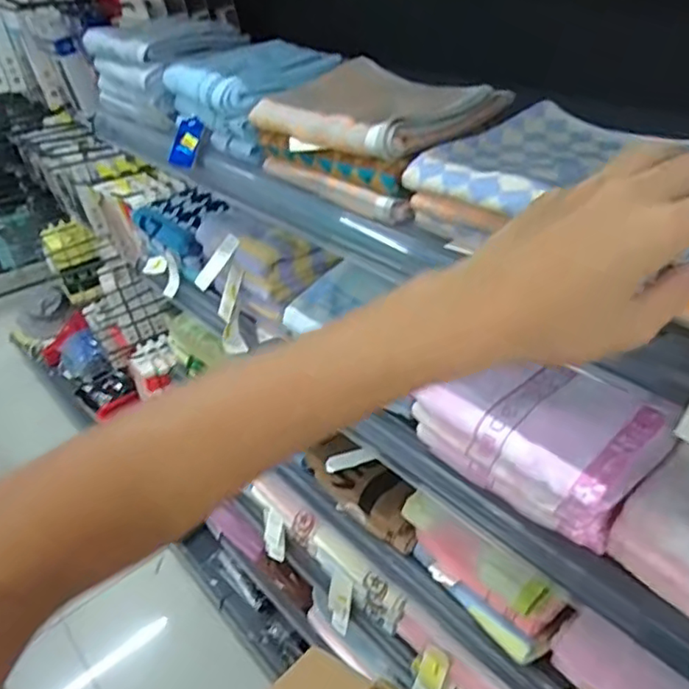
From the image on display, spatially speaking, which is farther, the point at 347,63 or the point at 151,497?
the point at 347,63

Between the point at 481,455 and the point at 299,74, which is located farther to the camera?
the point at 299,74

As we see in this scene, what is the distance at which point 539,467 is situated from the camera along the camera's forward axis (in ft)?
1.546

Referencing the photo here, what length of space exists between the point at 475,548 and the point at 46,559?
53.6cm

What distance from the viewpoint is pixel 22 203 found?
93.44 inches

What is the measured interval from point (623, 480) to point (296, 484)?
1.936ft

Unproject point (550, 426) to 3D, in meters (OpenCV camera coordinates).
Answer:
(0.174, 0.069, 0.498)

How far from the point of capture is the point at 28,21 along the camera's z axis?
1.146 m

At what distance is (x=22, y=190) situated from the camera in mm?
2391

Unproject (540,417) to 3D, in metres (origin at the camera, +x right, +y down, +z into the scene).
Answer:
(0.169, 0.062, 0.508)

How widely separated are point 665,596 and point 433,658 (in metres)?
0.466

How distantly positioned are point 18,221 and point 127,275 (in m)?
1.166

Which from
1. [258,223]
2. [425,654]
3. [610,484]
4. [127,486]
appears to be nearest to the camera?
[127,486]

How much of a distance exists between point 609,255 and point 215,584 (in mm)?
1613

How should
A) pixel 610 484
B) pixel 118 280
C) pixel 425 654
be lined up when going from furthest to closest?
pixel 118 280, pixel 425 654, pixel 610 484

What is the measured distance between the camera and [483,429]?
0.511 m

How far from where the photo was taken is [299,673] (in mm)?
851

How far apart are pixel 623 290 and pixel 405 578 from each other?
652 mm

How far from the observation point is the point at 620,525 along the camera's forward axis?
0.467 m

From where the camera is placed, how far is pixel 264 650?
1.489 metres

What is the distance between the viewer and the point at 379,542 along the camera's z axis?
80.9cm

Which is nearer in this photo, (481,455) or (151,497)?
(151,497)

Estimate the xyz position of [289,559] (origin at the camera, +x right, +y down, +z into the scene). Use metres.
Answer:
(-0.106, 0.413, 1.137)
